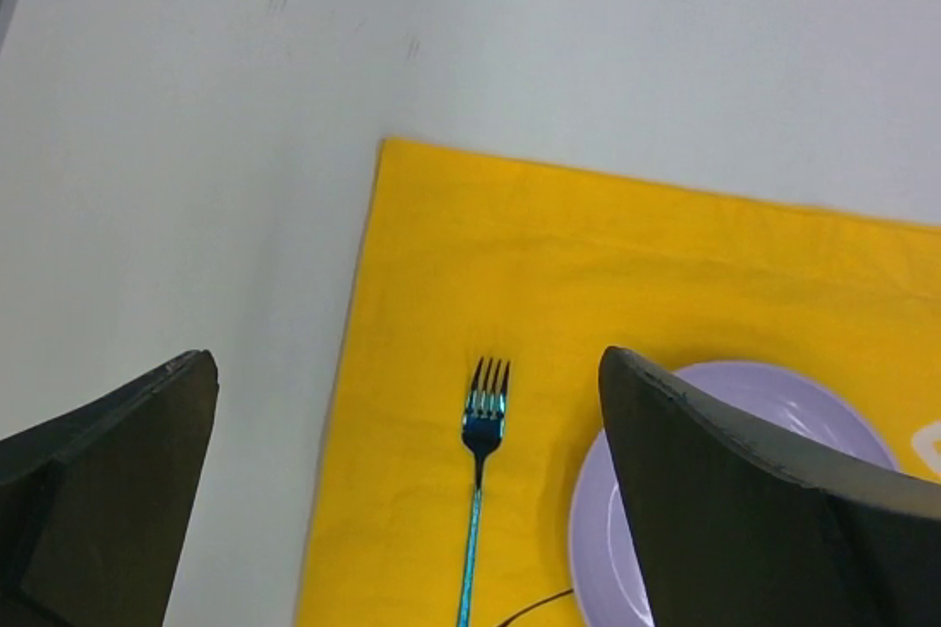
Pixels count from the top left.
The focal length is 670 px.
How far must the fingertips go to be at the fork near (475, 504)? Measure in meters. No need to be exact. about 0.26 m
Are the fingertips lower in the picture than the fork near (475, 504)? no
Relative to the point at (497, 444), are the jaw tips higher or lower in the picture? higher
